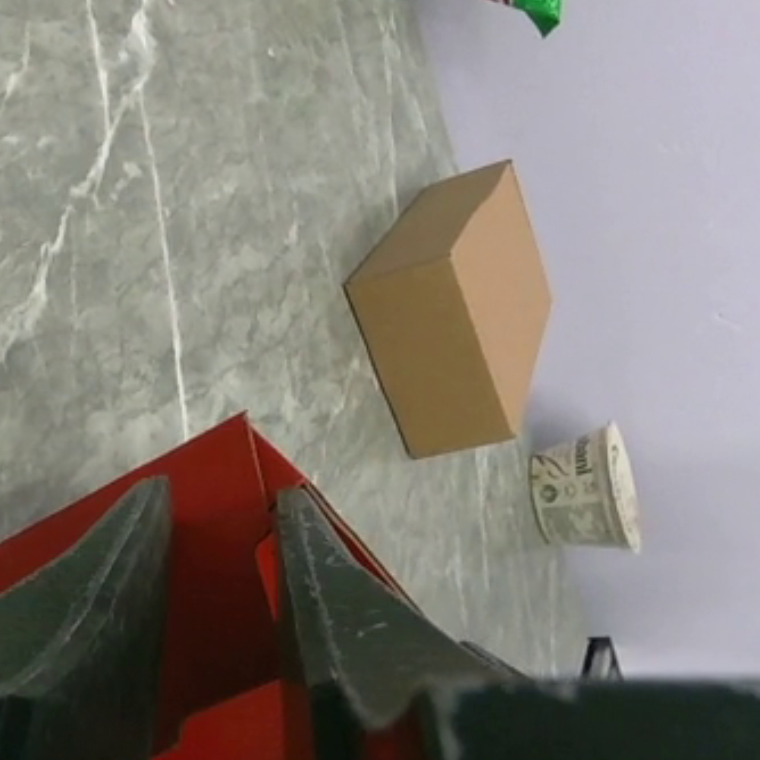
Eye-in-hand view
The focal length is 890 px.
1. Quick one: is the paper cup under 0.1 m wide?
yes
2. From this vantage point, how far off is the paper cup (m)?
0.588 m
